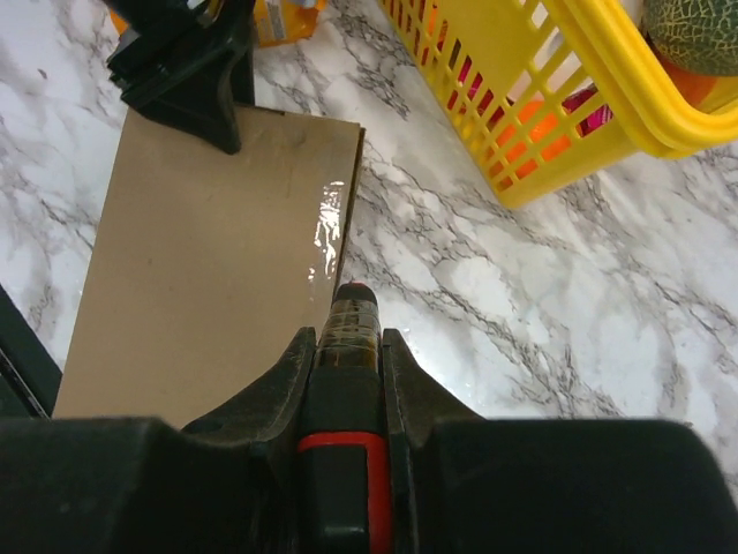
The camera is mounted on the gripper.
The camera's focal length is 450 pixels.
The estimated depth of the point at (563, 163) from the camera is 283 millimeters.
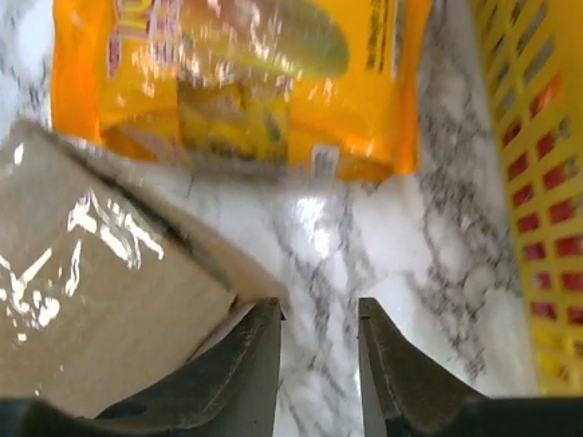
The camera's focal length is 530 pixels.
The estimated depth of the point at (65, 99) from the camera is 260 millimeters.
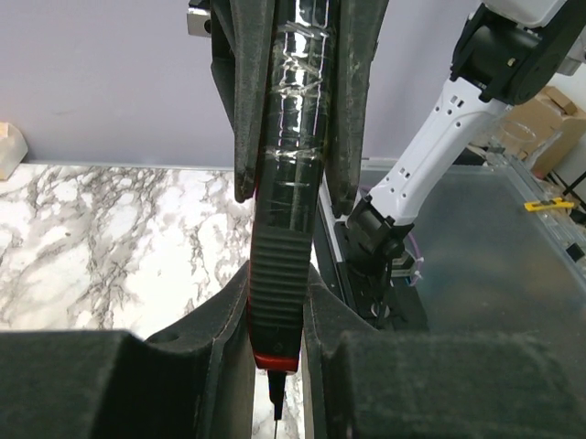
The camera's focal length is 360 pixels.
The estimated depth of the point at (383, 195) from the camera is 497 millimeters.
